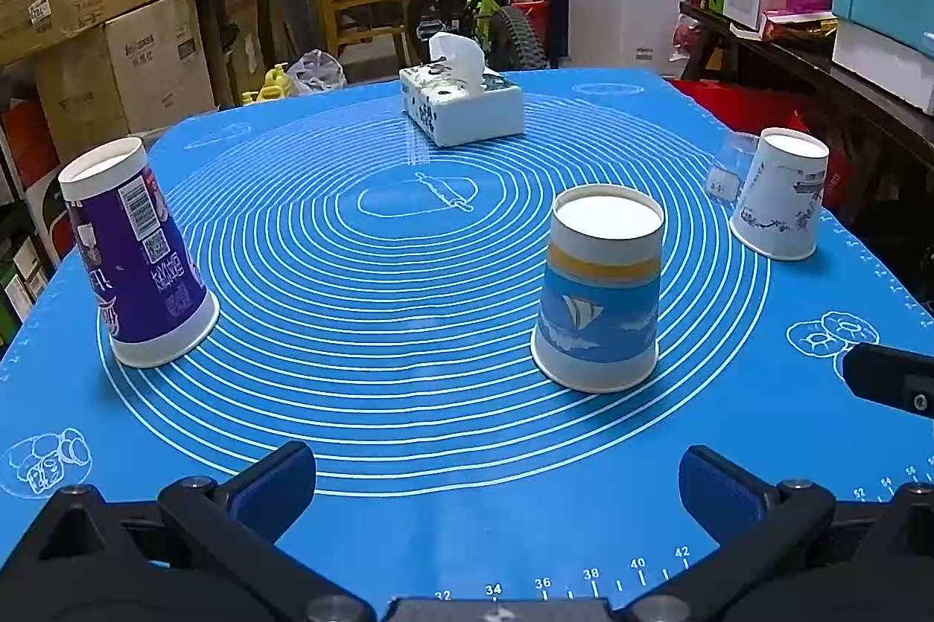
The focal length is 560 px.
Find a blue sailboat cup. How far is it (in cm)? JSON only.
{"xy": [601, 299], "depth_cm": 24.7}
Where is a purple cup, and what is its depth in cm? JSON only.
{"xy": [135, 254], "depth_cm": 26.2}
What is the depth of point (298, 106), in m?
0.65
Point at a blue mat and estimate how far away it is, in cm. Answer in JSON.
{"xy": [426, 522], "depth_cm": 22.2}
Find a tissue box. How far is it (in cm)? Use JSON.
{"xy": [463, 106], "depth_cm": 49.1}
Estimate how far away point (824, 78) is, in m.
0.77
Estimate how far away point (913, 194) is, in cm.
75.5
